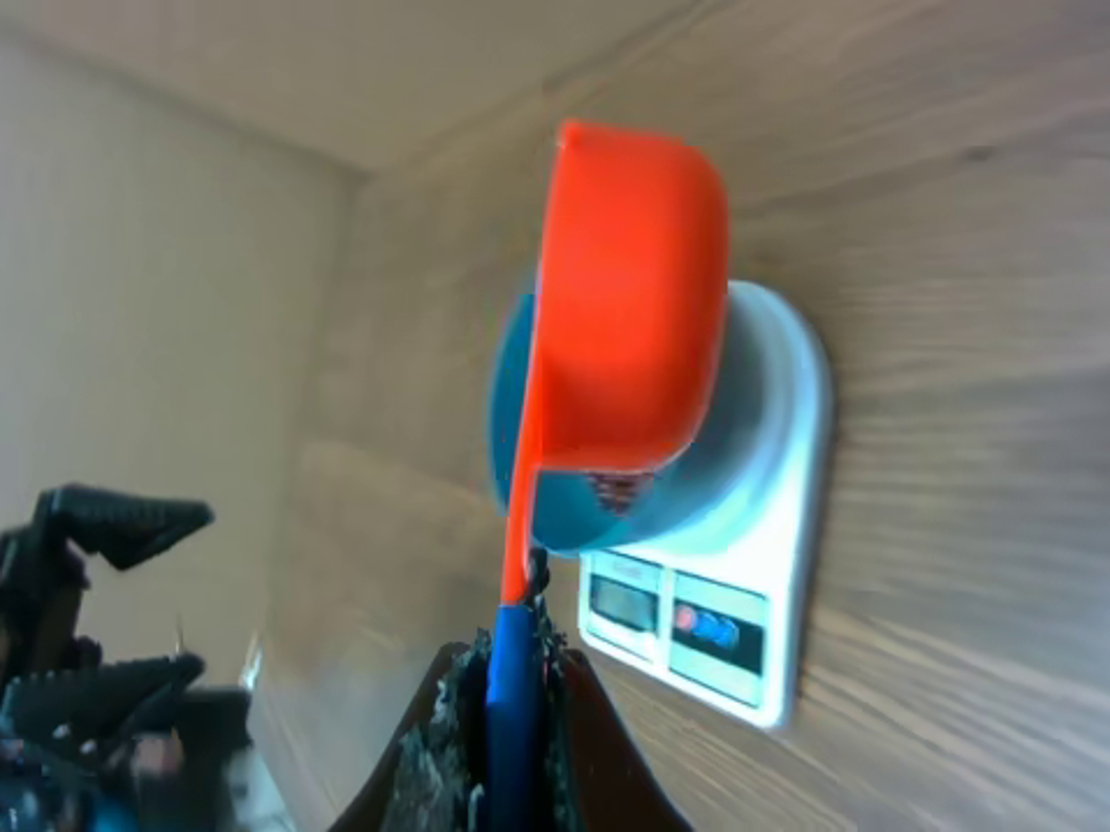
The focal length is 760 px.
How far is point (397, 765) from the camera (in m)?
0.063
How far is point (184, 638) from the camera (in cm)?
102.7
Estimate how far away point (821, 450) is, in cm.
35.7
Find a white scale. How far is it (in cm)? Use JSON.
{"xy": [694, 592], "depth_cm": 39.3}
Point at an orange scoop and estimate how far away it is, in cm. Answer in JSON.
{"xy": [631, 267], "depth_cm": 12.2}
